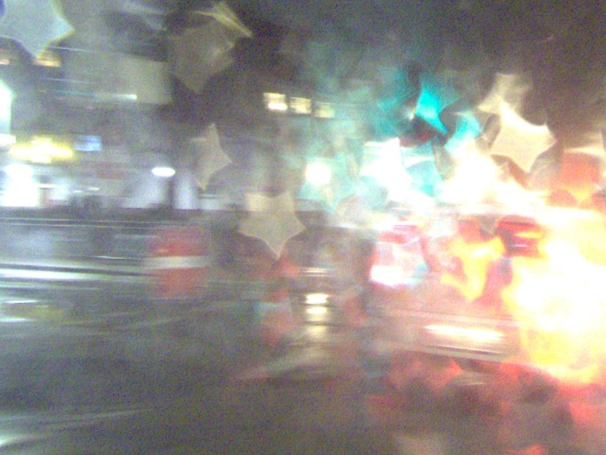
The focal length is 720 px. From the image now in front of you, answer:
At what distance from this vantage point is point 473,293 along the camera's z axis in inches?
184

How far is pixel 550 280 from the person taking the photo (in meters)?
4.58

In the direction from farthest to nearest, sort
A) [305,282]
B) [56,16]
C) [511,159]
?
[511,159] > [305,282] > [56,16]

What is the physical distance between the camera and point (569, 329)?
182 inches

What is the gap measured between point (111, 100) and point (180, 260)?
155 cm

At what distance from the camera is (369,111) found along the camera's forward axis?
1360cm

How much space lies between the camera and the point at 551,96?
33.5 m

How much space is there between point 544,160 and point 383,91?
23558 mm

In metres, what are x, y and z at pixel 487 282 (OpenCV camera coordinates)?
(1.21, 0.34, 4.62)

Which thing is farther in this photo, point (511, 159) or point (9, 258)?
point (511, 159)

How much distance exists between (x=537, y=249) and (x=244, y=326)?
4.62m

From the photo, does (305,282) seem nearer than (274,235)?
Yes

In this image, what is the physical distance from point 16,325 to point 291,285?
5.43m

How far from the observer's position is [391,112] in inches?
532

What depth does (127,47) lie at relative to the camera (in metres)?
6.55

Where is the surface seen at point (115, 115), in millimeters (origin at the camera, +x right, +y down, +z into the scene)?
(-1675, -970, 6507)

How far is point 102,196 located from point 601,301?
173 inches

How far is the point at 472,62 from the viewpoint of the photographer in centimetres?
2536

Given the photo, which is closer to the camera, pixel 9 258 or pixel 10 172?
pixel 9 258

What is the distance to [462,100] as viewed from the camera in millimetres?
30932

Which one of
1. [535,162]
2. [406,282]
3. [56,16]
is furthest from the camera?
[535,162]

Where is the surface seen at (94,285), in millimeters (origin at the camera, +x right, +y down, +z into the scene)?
(-1882, 499, 6659)

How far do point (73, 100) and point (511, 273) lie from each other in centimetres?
408
